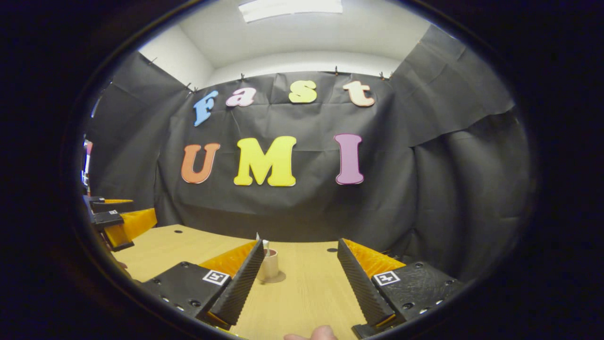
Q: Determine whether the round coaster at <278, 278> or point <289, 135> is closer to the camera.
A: The round coaster at <278, 278>
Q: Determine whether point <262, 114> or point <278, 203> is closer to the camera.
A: Point <278, 203>
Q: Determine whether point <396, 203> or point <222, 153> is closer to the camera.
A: Point <396, 203>
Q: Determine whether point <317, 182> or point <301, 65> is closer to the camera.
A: Point <317, 182>
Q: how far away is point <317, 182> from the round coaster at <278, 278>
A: 19.9in
